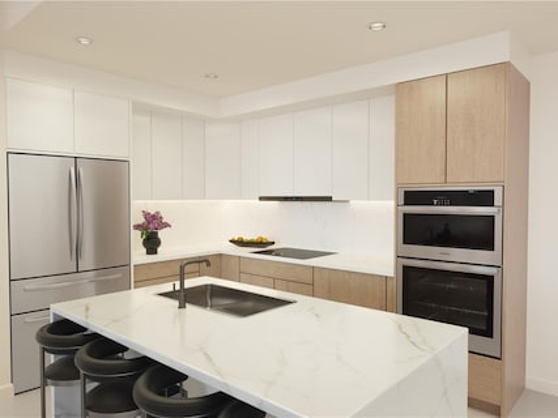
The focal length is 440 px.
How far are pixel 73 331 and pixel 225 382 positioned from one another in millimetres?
1321

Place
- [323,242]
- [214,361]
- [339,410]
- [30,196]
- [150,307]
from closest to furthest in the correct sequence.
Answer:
[339,410] → [214,361] → [150,307] → [30,196] → [323,242]

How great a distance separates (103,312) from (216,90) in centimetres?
280

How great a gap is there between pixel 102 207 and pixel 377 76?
248 cm

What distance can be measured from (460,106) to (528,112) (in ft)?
2.18

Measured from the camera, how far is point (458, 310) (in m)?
3.04

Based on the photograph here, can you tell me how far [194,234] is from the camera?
17.2 feet

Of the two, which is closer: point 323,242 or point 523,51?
point 523,51

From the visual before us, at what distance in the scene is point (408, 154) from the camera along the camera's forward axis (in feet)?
10.5

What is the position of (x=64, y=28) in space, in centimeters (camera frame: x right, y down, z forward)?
(-134, -114, 279)

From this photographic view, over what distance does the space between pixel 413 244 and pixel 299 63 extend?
167 cm

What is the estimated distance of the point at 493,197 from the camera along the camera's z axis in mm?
2810

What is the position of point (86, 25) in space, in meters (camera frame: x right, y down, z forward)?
(-1.19, -1.14, 2.74)

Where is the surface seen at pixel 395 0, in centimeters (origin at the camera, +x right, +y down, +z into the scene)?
(63, -113, 235)

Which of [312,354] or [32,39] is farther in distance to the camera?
[32,39]

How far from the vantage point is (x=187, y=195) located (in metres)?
4.72

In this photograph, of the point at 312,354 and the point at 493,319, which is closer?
the point at 312,354

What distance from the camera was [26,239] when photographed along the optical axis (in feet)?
10.8

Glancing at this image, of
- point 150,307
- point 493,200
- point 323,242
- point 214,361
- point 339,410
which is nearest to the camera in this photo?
point 339,410

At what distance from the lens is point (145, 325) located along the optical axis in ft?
6.42

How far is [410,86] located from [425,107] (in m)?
0.21

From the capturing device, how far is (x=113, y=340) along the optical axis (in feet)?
6.50

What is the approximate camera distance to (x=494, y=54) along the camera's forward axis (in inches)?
109
